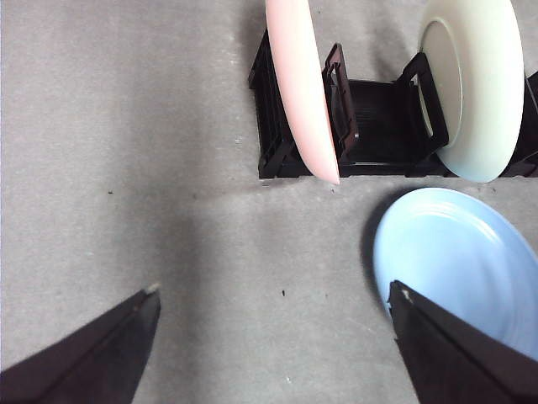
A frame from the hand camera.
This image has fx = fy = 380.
<question>What offset, measured in the gripper's frame, separates the fingertips from the white plate at x=479, y=83, in inches?</question>
<answer>Right by 6.1 in; up by 2.1 in; forward by 7.9 in</answer>
<question>Still short of the blue plate at x=458, y=252 after the jaws advance 5 in straight ahead? Write 1 for yes and 0 for no.</question>
<answer>1</answer>
<question>What is the projected distance from the fingertips to the rack at x=378, y=126 along the approach direction, in inches?</question>
<answer>Roughly 13.4 in</answer>
<question>Quick one: fingertip distance to the pink plate at x=300, y=93, in inches?</question>
<answer>Roughly 6.5 in</answer>
<question>Is the rack at x=378, y=126 located on the left relative to the gripper in this image? Write 1 for yes and 0 for no.</question>
<answer>0</answer>
<question>Is the blue plate at x=458, y=252 sitting left or right of the fingertips?</question>
<answer>Right</answer>
